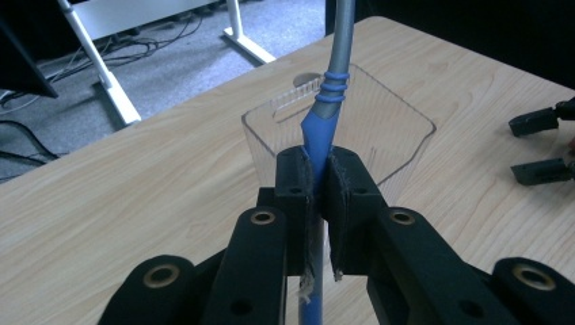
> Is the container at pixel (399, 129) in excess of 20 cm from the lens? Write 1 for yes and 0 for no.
1
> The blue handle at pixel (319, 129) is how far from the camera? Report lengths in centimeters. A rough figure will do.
Estimated at 10 cm.
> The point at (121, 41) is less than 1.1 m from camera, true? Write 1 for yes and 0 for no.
0
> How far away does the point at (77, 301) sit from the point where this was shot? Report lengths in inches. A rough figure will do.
Estimated at 9 in.
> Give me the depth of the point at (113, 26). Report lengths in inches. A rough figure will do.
Its depth is about 54 in.
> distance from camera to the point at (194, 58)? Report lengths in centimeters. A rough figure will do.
167 cm or so.
